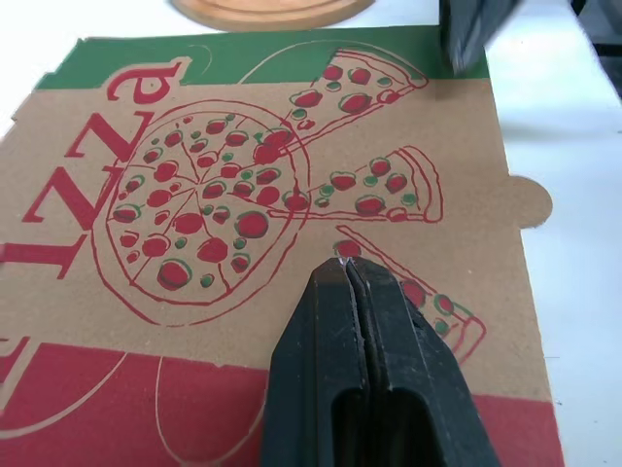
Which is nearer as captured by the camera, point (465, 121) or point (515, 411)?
point (515, 411)

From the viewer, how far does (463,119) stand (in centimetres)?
13.4

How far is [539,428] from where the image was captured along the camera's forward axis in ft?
0.27

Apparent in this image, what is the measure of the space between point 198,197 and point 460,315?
0.09 metres

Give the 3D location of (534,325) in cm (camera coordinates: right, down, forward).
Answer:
(5.3, 2.2, 9.0)

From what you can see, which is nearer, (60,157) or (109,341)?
(109,341)

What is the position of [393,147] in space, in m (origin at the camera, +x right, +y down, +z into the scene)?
(0.028, -0.029, 0.131)

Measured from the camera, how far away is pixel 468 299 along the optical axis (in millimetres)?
100

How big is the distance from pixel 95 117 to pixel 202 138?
2.00 inches

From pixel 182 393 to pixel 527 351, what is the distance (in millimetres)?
88

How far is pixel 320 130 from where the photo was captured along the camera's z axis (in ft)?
0.46

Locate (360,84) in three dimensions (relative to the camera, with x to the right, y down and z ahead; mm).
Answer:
(20, -60, 154)

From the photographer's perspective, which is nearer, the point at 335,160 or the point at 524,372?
the point at 524,372

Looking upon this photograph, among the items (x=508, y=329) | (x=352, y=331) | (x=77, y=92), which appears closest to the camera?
(x=352, y=331)

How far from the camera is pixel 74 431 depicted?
3.84 inches

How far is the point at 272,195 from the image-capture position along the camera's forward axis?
12.8 cm

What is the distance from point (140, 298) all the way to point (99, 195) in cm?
4.8

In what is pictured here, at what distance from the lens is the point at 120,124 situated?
15.7 centimetres

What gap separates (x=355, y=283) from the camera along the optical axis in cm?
7.9

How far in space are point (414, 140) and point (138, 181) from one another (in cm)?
9.8

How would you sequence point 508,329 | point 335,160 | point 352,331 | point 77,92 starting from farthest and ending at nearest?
point 77,92
point 335,160
point 508,329
point 352,331

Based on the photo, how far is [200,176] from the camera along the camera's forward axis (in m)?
0.14

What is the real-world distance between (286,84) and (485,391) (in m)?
0.14
